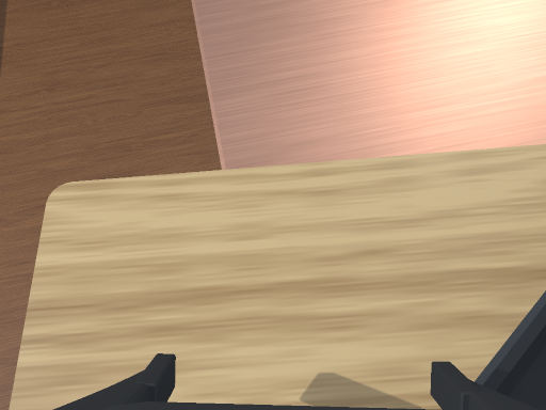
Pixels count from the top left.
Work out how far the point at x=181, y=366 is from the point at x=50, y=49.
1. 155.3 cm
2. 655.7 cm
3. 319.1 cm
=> 1
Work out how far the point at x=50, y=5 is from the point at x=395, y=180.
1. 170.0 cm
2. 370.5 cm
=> 1
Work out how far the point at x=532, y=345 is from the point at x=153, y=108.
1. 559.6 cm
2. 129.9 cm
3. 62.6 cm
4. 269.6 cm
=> 2
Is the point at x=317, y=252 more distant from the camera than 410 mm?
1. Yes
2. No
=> 2
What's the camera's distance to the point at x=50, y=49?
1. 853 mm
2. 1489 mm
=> 2
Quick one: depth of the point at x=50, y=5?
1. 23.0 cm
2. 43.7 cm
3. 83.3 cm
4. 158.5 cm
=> 4
